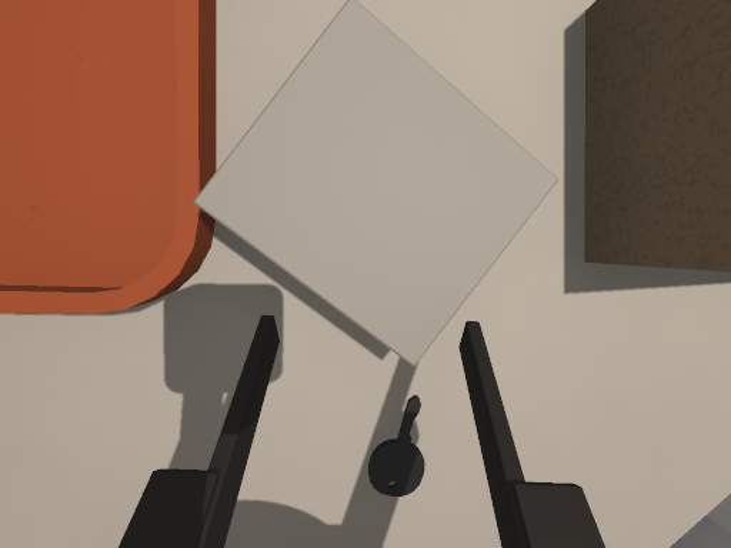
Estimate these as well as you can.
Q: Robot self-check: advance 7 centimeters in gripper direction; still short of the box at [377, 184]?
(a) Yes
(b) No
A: b
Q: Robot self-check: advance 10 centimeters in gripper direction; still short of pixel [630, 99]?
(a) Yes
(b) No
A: b
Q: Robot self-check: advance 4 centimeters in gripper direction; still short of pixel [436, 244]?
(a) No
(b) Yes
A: a
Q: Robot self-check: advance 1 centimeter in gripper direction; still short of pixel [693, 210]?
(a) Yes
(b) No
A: a
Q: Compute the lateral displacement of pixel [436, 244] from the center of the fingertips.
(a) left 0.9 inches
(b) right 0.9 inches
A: b
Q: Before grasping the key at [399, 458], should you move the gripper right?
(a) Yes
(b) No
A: a
